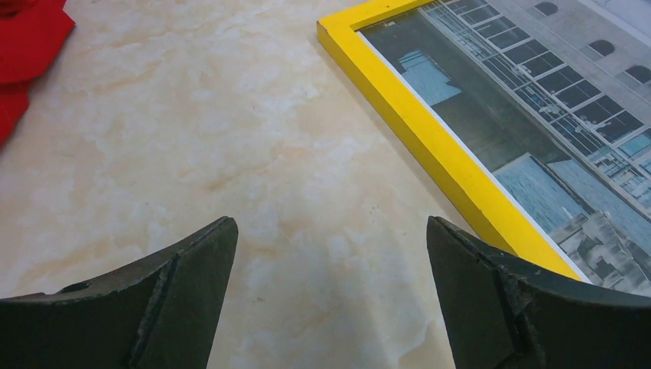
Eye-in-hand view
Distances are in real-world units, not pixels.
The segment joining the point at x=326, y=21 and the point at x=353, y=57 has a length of 2 in.
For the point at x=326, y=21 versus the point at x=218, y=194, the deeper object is the point at x=326, y=21.
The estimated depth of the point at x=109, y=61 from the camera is 11 in.
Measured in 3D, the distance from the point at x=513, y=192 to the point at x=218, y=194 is 7 in.
